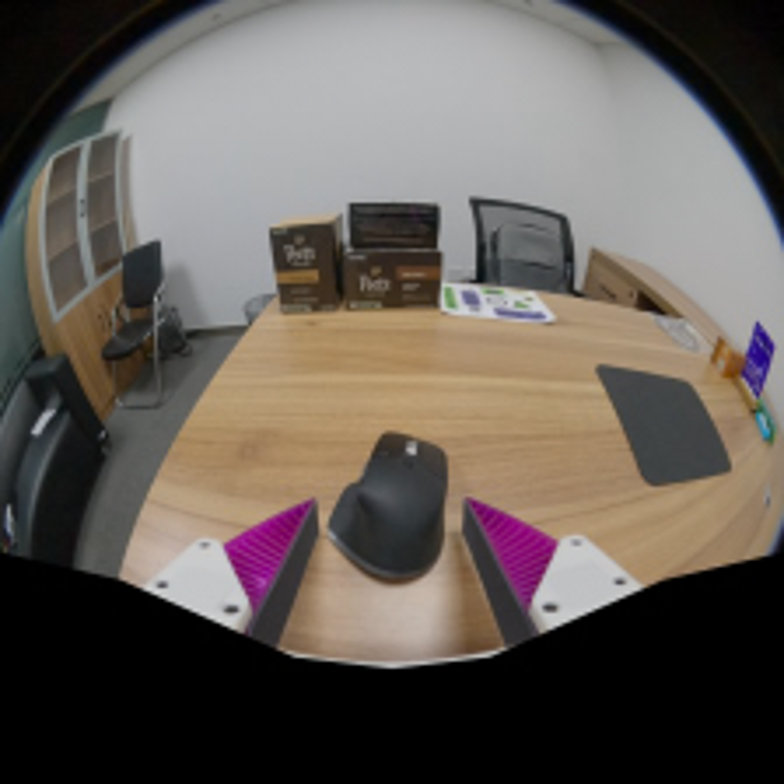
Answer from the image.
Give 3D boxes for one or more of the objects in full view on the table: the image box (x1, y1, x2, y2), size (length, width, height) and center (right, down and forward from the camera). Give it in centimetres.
1. black computer mouse: [329, 434, 448, 581], [10.0, 7.9, 4.6], [0.7, 7.8, 20.1] cm

